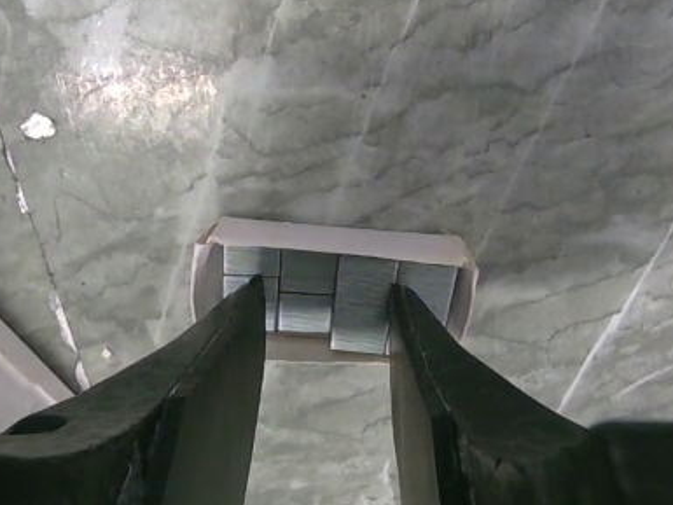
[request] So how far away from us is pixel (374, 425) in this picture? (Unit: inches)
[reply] It's roughly 7.4 in from the lens.
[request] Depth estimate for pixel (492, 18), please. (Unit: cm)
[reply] Roughly 12.9 cm from the viewpoint.
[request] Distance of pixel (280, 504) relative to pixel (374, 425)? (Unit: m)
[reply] Around 0.042 m.
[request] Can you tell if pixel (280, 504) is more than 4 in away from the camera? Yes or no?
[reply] Yes
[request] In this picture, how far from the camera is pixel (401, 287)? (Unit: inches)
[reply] It's about 5.6 in away.
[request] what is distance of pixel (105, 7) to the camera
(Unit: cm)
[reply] Roughly 12.9 cm from the viewpoint.
